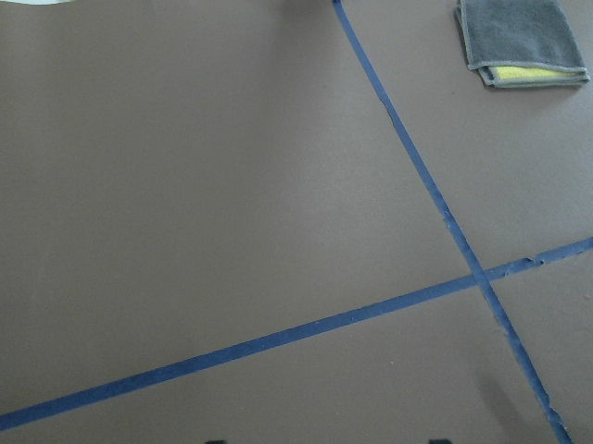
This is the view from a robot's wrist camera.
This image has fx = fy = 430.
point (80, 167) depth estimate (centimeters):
36.5
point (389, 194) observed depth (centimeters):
37.8
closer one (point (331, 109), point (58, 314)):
point (58, 314)
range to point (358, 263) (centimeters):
34.7
